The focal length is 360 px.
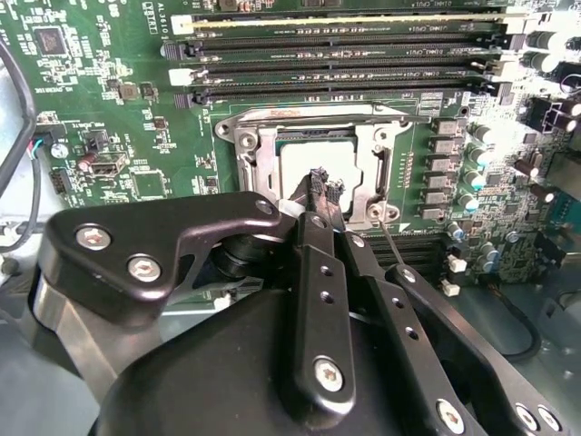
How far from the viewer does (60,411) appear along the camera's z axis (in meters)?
0.183

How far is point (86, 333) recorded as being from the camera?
71mm

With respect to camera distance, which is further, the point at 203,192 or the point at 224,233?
the point at 203,192

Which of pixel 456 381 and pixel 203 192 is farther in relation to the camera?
pixel 203 192

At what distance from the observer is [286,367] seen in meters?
0.069

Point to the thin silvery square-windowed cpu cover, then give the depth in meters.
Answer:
(261, 167), 0.190 meters

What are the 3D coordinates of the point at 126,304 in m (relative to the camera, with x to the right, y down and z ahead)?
(-0.032, 0.018, 0.071)

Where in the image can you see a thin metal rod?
(392,248)

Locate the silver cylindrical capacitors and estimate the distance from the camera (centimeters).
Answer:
[472, 173], 20.2 centimeters

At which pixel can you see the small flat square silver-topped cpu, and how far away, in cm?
[304, 163], 19.0 cm

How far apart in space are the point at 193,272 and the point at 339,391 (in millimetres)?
55

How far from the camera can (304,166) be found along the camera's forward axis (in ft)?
0.627

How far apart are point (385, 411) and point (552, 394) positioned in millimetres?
172

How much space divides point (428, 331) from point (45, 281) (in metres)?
0.102

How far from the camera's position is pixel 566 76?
0.177 m

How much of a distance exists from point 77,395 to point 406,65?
240 millimetres

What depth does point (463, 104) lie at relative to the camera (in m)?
0.186

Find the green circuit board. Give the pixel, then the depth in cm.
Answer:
(137, 136), 18.6 cm

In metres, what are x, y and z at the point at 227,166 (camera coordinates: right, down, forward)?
(-0.034, -0.027, 0.197)

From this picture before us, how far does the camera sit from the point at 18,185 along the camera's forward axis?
211 millimetres

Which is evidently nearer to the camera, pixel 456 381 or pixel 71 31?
pixel 456 381

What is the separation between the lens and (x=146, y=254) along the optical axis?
79mm
